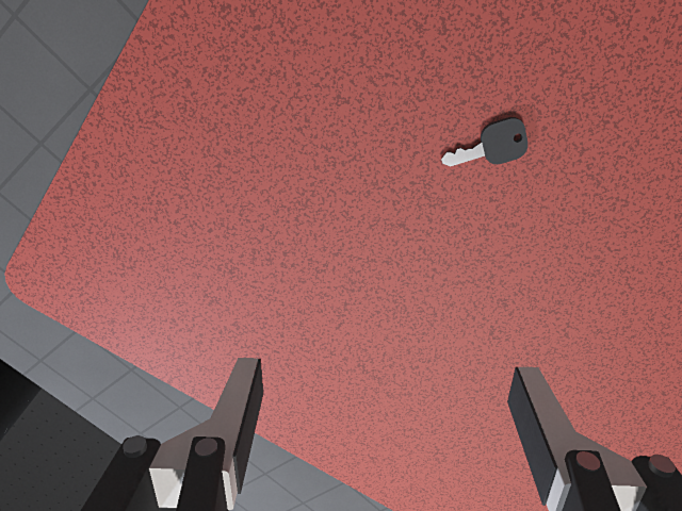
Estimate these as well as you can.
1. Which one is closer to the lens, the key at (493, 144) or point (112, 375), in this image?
the key at (493, 144)
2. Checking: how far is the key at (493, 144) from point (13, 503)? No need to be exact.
around 178 cm
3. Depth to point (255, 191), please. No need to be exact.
around 25 cm
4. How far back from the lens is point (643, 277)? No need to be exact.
around 26 cm
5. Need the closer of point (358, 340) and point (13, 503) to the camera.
point (358, 340)
